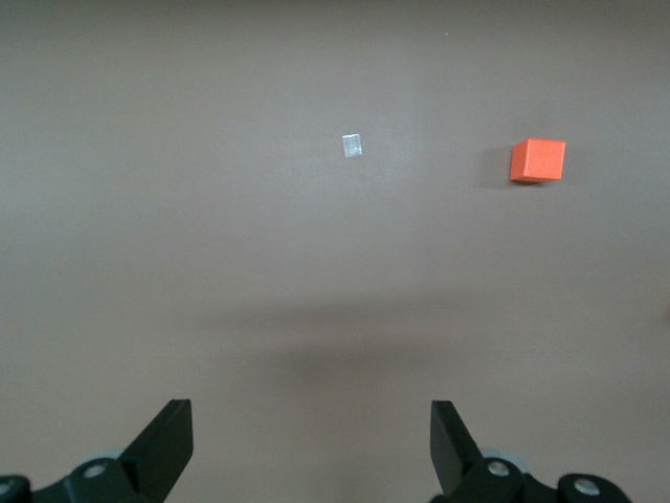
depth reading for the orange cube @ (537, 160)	0.512 m.
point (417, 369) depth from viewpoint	0.596 m.
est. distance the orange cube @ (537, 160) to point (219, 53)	0.446 m.
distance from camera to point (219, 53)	0.553 m.
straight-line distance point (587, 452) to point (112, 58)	0.893 m.
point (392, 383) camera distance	0.599 m.
